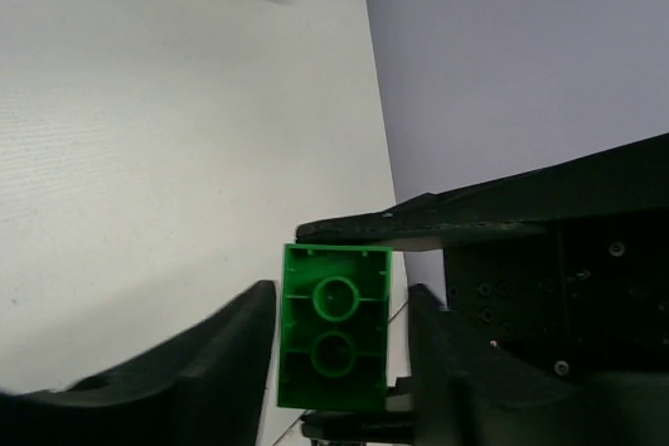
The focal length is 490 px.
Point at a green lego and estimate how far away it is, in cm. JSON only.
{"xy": [334, 306], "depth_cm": 13.7}
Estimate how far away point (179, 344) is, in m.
0.094
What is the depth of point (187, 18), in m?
0.447
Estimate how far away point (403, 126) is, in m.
0.838
